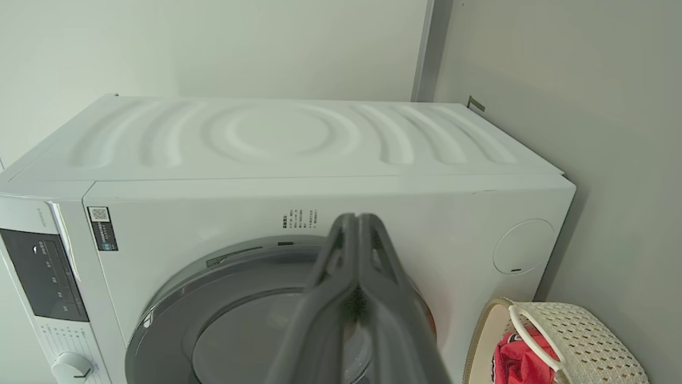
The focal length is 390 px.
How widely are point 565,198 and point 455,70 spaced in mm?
603

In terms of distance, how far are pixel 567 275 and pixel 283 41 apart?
0.767 m

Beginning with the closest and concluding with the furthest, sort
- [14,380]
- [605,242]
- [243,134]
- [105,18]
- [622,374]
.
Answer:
1. [622,374]
2. [605,242]
3. [243,134]
4. [105,18]
5. [14,380]

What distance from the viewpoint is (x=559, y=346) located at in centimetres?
46.1

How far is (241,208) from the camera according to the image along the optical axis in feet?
1.717

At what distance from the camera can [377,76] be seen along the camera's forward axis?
1014mm

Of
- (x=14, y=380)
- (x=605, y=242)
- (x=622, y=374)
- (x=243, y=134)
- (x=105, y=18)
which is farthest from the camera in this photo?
(x=14, y=380)

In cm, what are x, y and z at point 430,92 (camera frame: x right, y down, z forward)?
(24.8, -27.8, 111.6)

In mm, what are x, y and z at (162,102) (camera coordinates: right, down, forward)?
(-385, -193, 858)

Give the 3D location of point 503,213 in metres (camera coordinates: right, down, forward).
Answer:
(0.228, 0.030, 0.550)

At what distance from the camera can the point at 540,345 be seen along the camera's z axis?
0.497 m

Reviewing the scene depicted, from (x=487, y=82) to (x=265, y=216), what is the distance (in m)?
0.631

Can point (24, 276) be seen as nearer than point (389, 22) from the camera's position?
Yes

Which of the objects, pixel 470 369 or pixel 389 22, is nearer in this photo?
pixel 470 369

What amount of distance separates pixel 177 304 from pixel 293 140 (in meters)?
0.322

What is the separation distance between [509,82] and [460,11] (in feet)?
1.119

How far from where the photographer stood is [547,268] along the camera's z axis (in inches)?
25.24

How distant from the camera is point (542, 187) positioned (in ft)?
1.810

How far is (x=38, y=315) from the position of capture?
590 millimetres

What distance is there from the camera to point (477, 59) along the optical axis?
939 millimetres

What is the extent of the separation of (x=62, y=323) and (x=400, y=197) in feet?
1.847

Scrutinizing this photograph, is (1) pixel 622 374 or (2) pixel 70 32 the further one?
(2) pixel 70 32

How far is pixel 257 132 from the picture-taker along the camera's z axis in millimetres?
710
